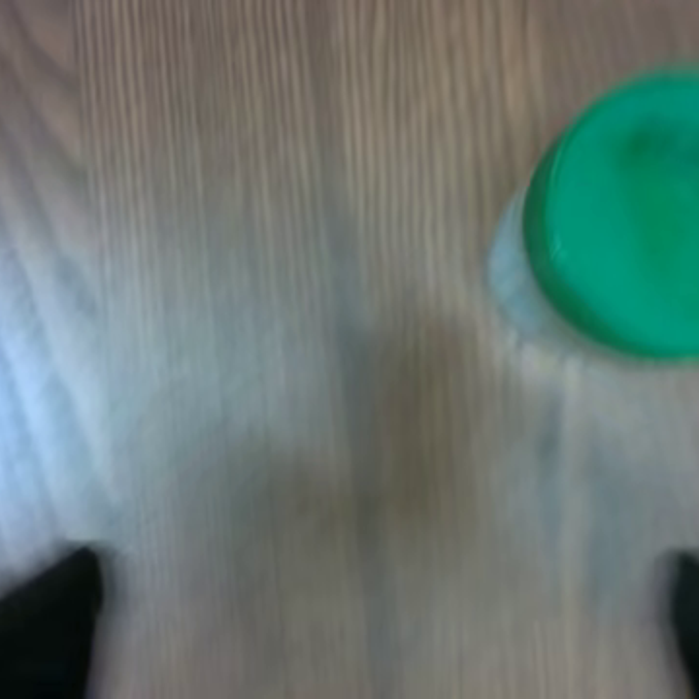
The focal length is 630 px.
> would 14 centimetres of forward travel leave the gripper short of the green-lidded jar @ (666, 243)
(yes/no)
No
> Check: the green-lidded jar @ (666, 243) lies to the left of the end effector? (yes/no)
No
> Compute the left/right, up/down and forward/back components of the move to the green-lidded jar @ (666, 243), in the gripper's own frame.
Right: 5.8 centimetres, then up: 3.5 centimetres, then forward: 6.2 centimetres
